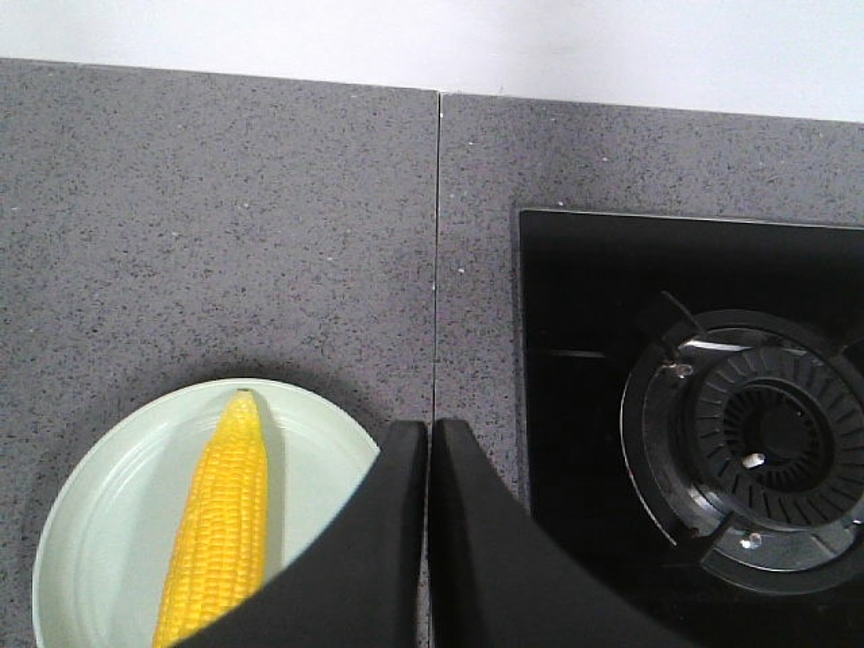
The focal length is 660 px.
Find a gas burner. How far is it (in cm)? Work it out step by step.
Position in the image: (743, 415)
Opposite edges: (742, 311), (742, 586)
Size in pixels = 586 - 311 = 275 px
Actual size ~ 17.3 cm
Distance = focal length * actual size / size in pixels = 660 * 17.3 / 275 = 41.5 cm
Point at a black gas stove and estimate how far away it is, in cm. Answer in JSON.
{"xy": [694, 347], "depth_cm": 43.4}
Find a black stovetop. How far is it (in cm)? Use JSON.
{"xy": [596, 269], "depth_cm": 47.2}
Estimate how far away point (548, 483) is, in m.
0.406
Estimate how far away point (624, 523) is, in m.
0.399
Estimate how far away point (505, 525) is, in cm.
8.2
